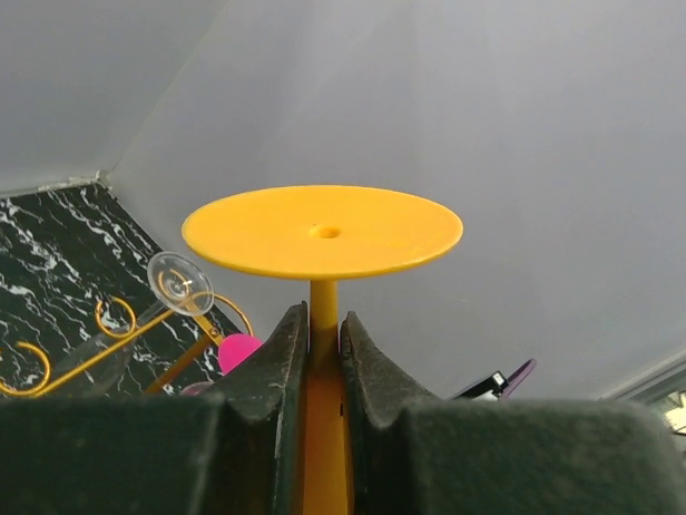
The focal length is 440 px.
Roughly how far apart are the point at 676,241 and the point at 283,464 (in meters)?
0.837

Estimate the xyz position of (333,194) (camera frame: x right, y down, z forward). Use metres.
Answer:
(-0.003, -0.020, 0.140)

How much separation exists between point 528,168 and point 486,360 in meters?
0.367

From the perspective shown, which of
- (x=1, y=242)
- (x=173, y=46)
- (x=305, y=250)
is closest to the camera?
(x=305, y=250)

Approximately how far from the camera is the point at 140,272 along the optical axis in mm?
849

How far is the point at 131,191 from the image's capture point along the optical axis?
3.251 feet

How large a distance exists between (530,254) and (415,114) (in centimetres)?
31.7

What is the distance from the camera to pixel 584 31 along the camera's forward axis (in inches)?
26.08

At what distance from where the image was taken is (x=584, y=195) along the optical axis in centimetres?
72.2

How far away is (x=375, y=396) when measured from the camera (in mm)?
76

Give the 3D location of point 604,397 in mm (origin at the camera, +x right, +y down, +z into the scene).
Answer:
(473, 253, 794)

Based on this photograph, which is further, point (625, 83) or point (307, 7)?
point (307, 7)

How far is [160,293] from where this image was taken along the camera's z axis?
0.375 meters

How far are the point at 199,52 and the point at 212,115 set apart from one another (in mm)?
121

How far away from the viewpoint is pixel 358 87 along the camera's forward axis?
2.570ft

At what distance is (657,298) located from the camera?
0.737 m

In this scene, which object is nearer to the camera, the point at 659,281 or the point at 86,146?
the point at 659,281

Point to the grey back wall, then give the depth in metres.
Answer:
(517, 125), 0.723 metres
